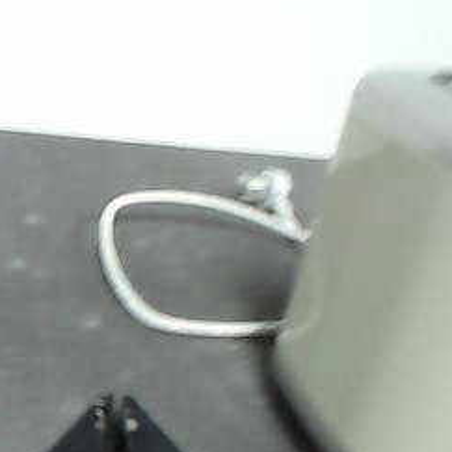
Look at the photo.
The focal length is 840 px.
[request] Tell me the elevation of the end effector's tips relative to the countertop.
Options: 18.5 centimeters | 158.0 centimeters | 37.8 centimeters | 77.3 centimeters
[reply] 18.5 centimeters
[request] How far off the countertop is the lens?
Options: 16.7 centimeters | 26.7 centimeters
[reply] 26.7 centimeters
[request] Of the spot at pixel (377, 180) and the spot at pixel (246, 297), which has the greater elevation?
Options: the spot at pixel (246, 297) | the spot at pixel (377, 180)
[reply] the spot at pixel (377, 180)
